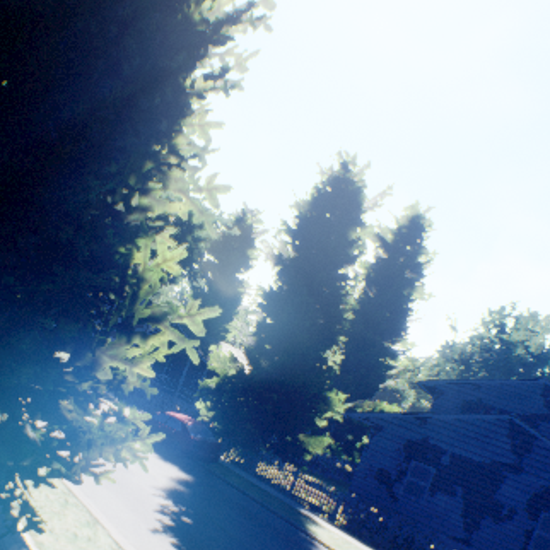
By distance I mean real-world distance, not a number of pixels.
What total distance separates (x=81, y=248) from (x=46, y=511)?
6477 mm

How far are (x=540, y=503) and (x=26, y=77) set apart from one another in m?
23.0

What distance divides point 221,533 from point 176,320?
8.24m

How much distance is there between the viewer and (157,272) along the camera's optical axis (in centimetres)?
685

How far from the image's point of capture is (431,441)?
24257 millimetres

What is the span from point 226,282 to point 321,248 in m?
31.1

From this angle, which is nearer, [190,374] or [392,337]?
[190,374]

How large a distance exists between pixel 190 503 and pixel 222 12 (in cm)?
1268

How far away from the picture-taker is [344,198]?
27066mm

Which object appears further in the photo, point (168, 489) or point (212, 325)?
point (212, 325)

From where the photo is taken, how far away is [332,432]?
49.8 m

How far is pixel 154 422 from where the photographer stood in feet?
75.2

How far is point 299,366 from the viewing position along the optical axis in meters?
25.5

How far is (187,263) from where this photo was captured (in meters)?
53.9

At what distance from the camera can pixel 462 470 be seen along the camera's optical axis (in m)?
23.4

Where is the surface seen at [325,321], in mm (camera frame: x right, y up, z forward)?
(2177, -2303, 25671)

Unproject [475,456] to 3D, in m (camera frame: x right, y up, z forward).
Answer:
(8.20, -7.70, 23.40)

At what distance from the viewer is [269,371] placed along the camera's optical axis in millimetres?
24532

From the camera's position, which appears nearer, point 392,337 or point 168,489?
point 168,489

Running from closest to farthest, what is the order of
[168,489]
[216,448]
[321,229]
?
1. [168,489]
2. [216,448]
3. [321,229]

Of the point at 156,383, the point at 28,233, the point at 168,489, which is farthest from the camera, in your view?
the point at 156,383

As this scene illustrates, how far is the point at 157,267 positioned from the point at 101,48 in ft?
10.5

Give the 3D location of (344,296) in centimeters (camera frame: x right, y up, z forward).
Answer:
(296, -113, 2552)
